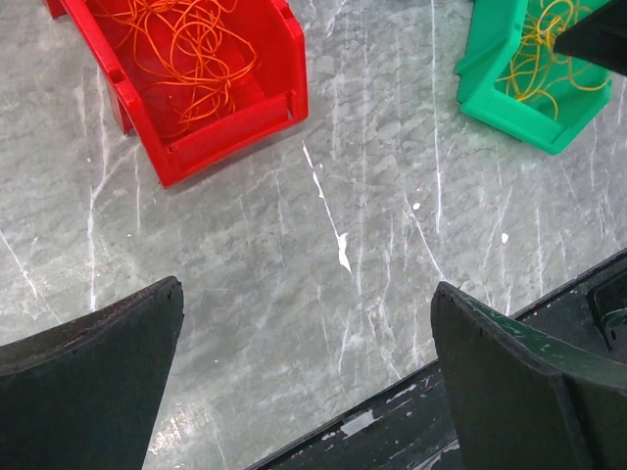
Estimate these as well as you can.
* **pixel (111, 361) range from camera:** 9.9 cm
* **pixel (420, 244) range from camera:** 37.9 cm
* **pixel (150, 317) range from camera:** 12.0 cm
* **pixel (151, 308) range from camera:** 12.1 cm
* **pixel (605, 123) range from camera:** 49.2 cm
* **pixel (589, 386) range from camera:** 6.1 cm
